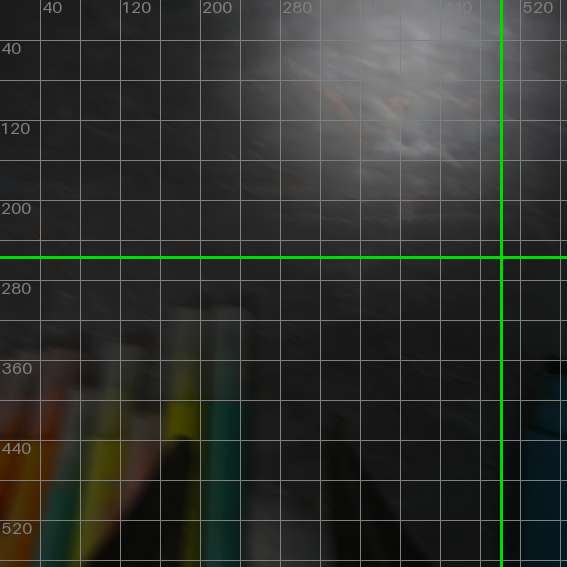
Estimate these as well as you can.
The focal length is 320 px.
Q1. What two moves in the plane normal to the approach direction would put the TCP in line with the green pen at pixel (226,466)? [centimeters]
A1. 1.0 cm to the left, then 2.9 cm down

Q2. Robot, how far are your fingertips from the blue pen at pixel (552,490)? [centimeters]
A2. 9.8 cm

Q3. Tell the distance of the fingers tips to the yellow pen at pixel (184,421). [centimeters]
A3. 4.4 cm

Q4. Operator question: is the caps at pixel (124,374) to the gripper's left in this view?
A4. yep

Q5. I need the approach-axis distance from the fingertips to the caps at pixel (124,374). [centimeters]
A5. 4.4 cm

